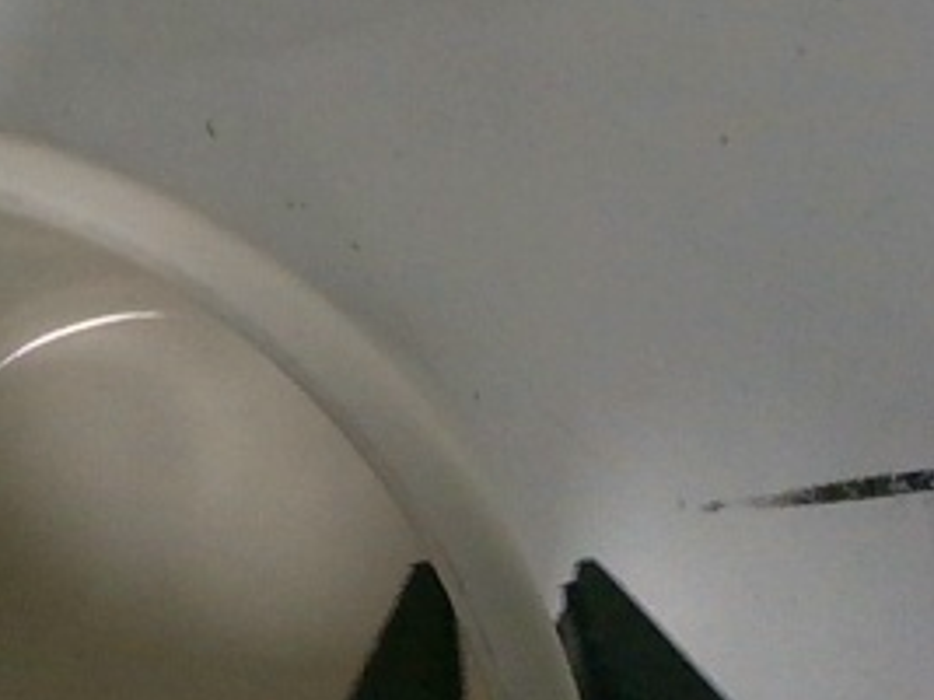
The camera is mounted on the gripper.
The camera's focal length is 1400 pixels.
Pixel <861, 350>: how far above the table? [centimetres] 0.0 centimetres
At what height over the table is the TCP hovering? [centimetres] 6.6 centimetres
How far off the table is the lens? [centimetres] 16.7 centimetres
